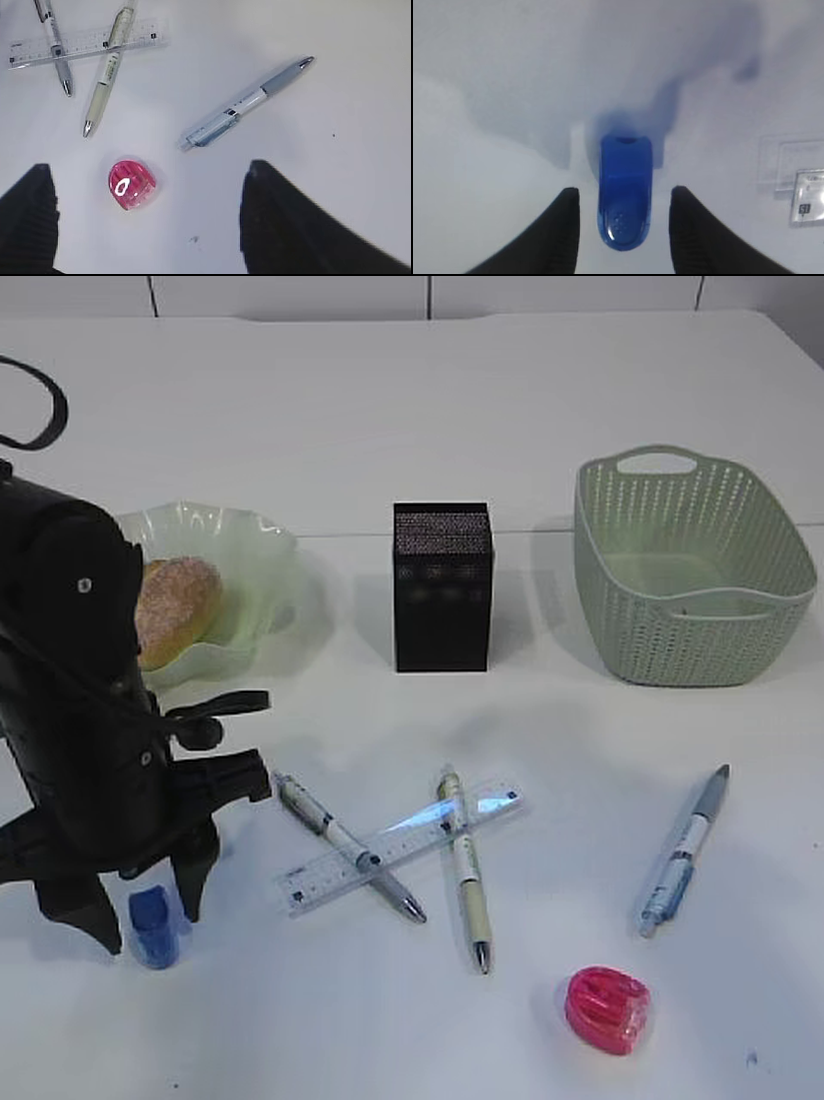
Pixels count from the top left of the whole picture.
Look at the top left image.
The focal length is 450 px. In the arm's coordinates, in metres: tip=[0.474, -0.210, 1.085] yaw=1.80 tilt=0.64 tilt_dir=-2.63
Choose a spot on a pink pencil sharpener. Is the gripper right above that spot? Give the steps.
Pink pencil sharpener: pixel (130, 184)
Where the gripper would land: (207, 166)
Gap right in the image ≈ -0.068 m
Gap up in the image ≈ -0.015 m
Image right, in the arm's axes = (cos(yaw), sin(yaw)) = (cos(1.80), sin(1.80)) = (-0.227, 0.974)
Image up, in the arm's axes = (-sin(yaw), cos(yaw)) = (-0.974, -0.227)
Move = gap right × image right + gap up × image up = -0.068 × (-0.227, 0.974) + (-0.015) × (-0.974, -0.227) = (0.030, -0.063) m
New position = tip + move = (0.474, -0.210) + (0.030, -0.063) = (0.504, -0.273) m
Distance to move = √(0.030² + (-0.063)²) = 0.070 m
Lined up (within 0.02 m)? 0.070 ≥ 0.02, so no
